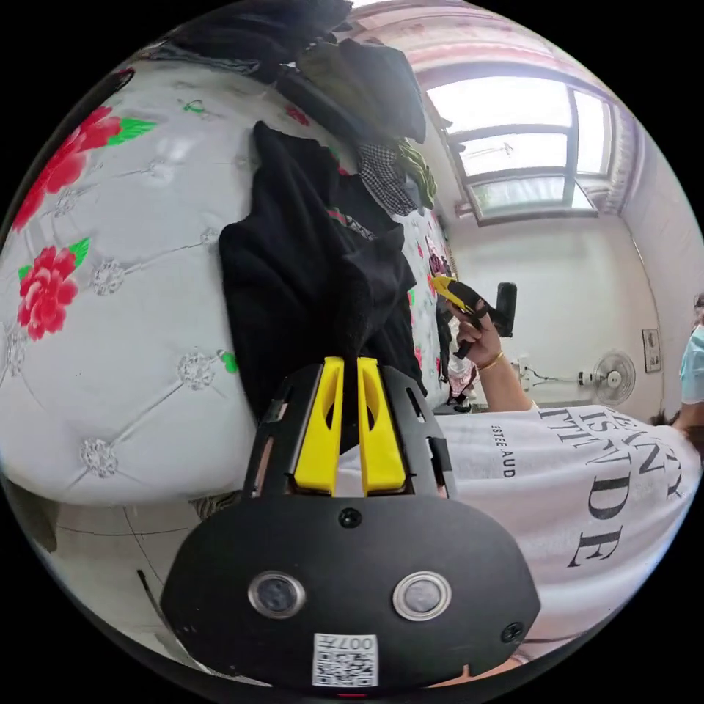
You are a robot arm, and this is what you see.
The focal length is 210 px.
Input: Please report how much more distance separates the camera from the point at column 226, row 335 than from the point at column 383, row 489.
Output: Estimated 12.9 centimeters.
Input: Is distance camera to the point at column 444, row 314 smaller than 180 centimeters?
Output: yes
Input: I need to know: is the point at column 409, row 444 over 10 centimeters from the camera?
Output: no
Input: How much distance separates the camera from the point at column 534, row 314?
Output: Its depth is about 161.1 centimeters.
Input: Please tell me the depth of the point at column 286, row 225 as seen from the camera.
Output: Depth: 24.0 centimeters.
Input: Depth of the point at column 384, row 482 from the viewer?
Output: Estimated at 6.1 centimeters.
